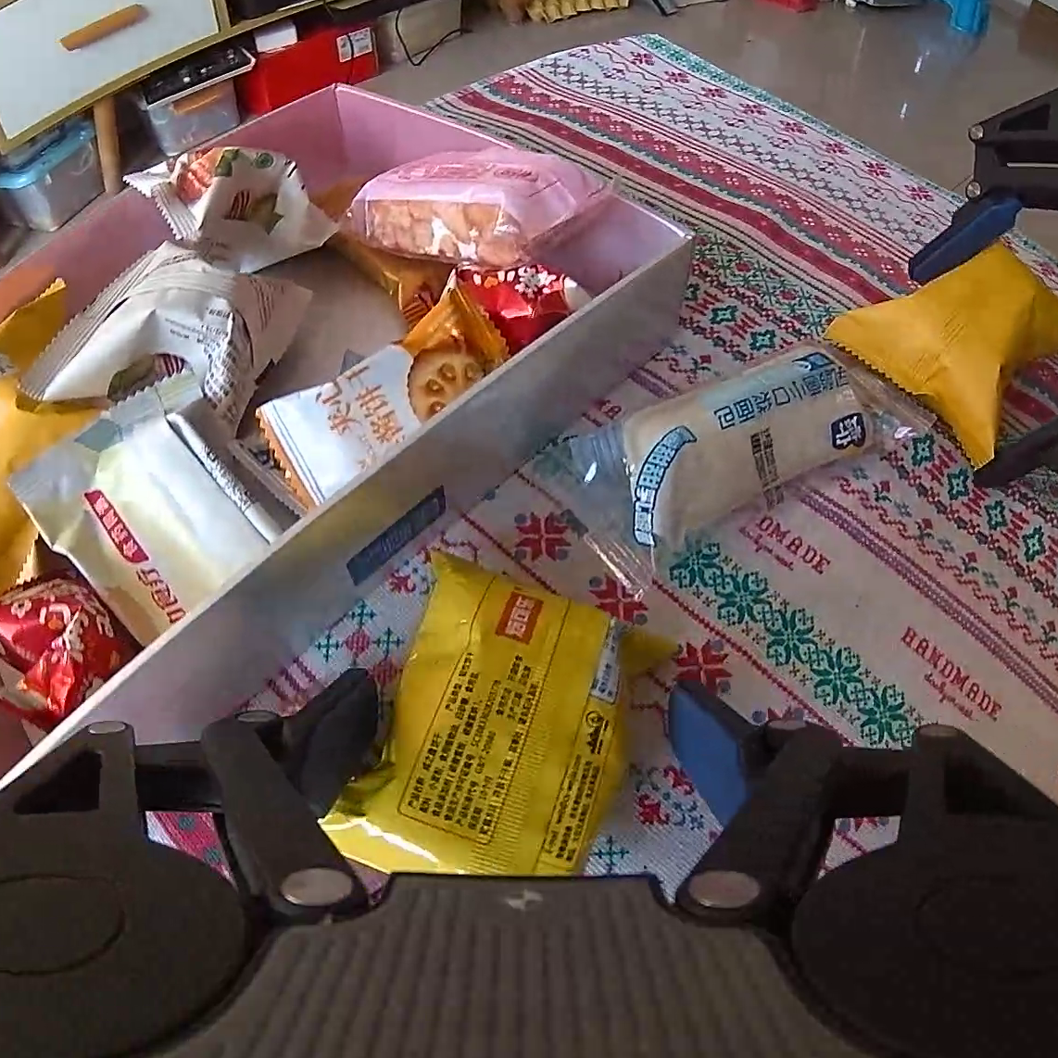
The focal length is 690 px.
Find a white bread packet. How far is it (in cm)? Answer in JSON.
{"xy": [227, 322], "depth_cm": 17.8}
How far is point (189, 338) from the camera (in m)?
0.18
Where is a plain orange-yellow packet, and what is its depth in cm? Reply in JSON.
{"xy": [952, 344], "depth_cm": 19.0}
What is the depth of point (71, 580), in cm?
16.0
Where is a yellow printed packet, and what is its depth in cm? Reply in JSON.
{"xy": [505, 753], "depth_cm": 13.0}
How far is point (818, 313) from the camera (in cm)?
24.7
